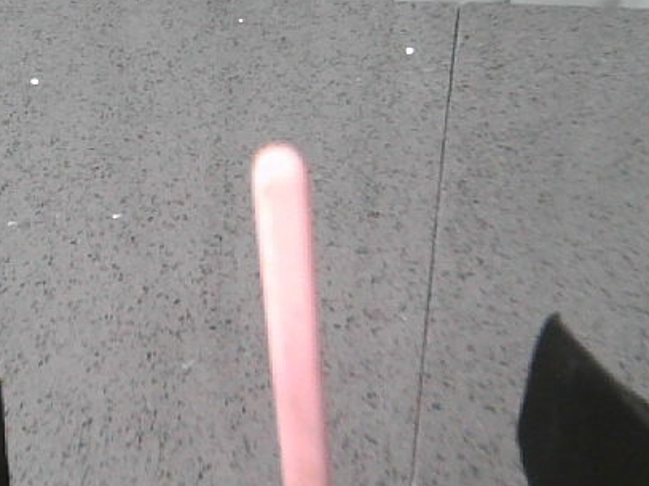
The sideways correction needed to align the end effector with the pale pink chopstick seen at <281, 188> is 2 millimeters right.
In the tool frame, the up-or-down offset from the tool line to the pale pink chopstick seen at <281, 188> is 37 millimeters up.
